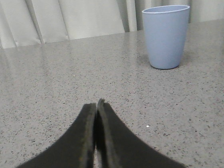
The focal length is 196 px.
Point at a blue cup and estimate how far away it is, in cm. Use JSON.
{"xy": [166, 36], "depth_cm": 32.9}
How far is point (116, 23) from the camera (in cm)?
66.1
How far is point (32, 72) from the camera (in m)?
0.440
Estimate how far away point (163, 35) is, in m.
0.329
